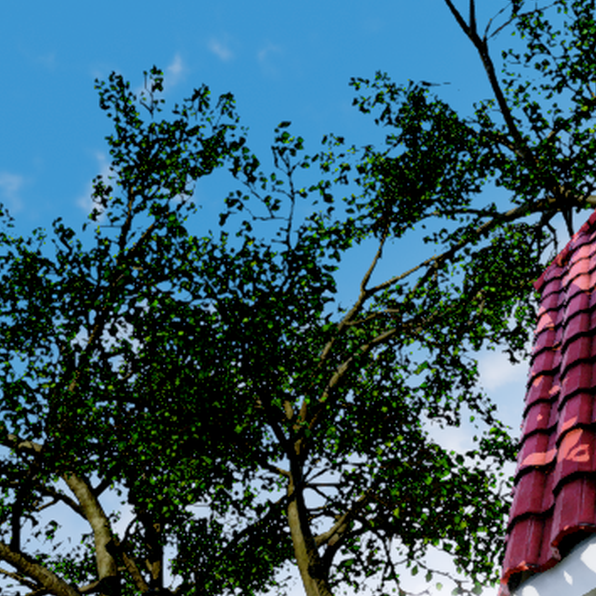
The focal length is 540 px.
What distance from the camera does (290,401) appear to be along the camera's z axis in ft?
57.4

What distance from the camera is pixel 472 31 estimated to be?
24442 mm

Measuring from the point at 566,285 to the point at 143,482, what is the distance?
14443 mm

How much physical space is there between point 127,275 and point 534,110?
15.0m

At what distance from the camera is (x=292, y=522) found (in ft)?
44.9

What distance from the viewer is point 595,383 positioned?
4225 millimetres

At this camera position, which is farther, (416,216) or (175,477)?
(416,216)

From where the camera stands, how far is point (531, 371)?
5580mm

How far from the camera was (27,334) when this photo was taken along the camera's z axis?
1542 centimetres

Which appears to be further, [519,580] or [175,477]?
[175,477]

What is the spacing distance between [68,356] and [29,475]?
215 inches

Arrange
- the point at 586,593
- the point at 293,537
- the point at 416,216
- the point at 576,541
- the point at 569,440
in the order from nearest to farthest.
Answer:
the point at 586,593
the point at 576,541
the point at 569,440
the point at 293,537
the point at 416,216

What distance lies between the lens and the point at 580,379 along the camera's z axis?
437 cm

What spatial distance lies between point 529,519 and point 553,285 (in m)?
3.65

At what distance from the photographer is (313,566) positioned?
12261 millimetres

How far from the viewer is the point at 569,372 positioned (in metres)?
4.61

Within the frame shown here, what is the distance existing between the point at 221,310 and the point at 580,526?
632cm

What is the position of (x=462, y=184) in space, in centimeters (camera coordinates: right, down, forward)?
(465, -329, 1515)

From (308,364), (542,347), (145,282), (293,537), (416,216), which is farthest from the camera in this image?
(308,364)

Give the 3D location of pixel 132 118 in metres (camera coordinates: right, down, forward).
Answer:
(-4.73, -5.16, 15.07)

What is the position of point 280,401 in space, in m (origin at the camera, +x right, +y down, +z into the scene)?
(-0.52, 2.94, 15.81)

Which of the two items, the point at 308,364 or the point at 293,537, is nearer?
the point at 293,537

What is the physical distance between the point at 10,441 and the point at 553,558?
34.6 feet
